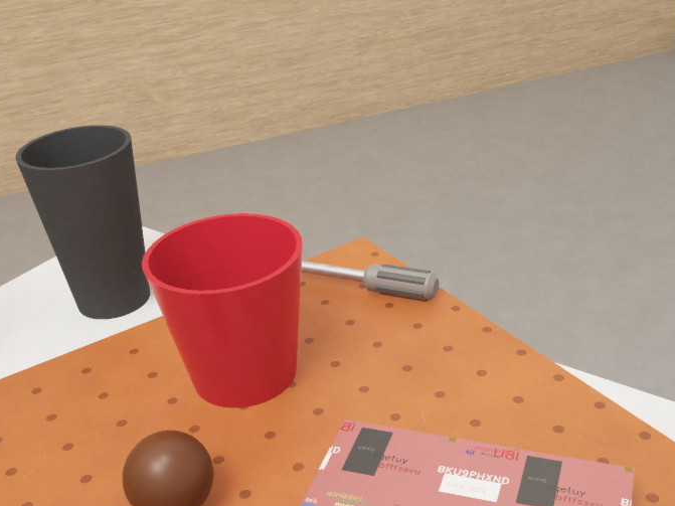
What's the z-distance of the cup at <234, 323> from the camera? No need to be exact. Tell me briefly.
Looks like 42 centimetres.

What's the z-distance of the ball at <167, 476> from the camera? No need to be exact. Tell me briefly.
Looks like 37 centimetres.

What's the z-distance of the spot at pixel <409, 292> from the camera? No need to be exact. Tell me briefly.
Looks like 52 centimetres.

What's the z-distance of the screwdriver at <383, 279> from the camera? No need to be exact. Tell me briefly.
Looks like 52 centimetres.

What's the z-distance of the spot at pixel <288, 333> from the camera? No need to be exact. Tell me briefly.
Looks like 44 centimetres.

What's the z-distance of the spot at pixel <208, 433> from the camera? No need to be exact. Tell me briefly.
Looks like 44 centimetres.

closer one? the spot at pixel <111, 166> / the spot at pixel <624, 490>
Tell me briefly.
The spot at pixel <624, 490>, it seems.

